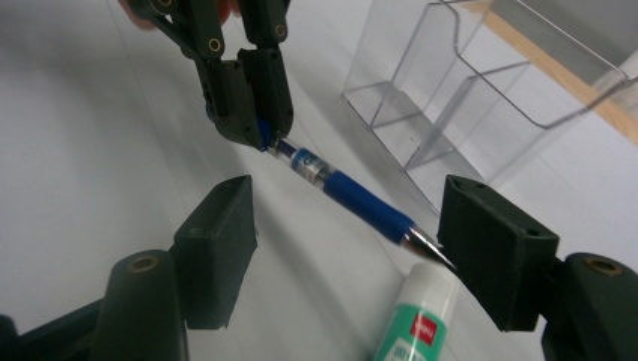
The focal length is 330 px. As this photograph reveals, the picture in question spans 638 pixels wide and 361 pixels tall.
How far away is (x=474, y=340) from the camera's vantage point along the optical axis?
0.17 metres

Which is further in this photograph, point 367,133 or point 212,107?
point 367,133

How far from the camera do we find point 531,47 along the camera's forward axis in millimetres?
187

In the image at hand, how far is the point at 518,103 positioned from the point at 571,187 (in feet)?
0.35

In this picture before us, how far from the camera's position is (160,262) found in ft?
0.20

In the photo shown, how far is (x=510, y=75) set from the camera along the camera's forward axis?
0.616 ft

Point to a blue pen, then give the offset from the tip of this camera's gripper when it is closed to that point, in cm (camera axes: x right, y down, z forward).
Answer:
(354, 197), offset (0.6, 0.1, 1.9)

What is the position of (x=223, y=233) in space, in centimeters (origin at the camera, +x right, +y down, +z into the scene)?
(-2.1, 1.2, 7.1)

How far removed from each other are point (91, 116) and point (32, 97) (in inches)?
1.44

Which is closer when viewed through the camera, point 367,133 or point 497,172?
point 497,172

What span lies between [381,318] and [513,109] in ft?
0.39

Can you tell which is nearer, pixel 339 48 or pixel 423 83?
pixel 423 83

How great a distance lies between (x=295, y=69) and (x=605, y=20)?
155.6 centimetres

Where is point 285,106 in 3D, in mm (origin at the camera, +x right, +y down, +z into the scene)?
(-16, -35, 154)

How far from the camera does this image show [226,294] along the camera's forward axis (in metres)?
0.07

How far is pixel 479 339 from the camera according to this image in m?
0.17

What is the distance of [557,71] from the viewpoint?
180 millimetres

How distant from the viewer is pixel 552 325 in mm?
66
